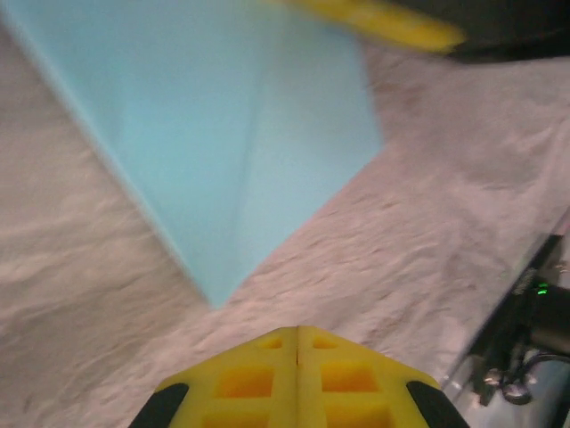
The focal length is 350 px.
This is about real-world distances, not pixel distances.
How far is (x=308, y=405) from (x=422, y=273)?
15.7cm

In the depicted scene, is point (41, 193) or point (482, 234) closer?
point (41, 193)

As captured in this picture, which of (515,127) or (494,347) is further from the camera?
(494,347)

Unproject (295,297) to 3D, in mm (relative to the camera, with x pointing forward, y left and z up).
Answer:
(133, -2, -31)

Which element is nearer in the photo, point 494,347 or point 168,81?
point 168,81

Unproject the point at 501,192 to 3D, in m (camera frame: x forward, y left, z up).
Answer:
(0.256, -0.157, 0.016)

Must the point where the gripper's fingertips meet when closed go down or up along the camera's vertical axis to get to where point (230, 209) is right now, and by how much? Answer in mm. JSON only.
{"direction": "up", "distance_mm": 36}

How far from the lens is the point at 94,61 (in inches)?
3.07

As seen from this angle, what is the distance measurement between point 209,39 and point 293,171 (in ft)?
0.159

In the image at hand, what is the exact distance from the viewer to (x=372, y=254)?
0.161 meters

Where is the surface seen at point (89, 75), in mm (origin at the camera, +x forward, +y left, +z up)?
(78, 45, 31)

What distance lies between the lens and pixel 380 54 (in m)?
0.141

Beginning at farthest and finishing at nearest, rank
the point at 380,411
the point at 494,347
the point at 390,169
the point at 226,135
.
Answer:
the point at 494,347 → the point at 390,169 → the point at 226,135 → the point at 380,411

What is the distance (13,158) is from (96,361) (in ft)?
0.175

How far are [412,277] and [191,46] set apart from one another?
0.514ft

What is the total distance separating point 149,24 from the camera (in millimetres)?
84

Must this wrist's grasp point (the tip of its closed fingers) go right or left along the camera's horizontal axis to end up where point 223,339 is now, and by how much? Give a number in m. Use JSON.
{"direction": "left", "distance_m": 0.023}

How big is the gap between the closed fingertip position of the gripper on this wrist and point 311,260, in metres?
0.046

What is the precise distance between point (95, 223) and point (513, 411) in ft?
1.561

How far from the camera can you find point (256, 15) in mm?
102

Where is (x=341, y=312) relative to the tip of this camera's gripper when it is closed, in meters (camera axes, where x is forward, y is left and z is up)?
(0.061, -0.022, -0.008)

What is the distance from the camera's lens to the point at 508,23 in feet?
0.246

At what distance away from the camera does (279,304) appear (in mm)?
128

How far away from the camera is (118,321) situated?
0.091 meters

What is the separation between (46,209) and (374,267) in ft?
0.430

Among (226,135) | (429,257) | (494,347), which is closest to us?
(226,135)

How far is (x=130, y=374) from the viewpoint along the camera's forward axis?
0.315 ft
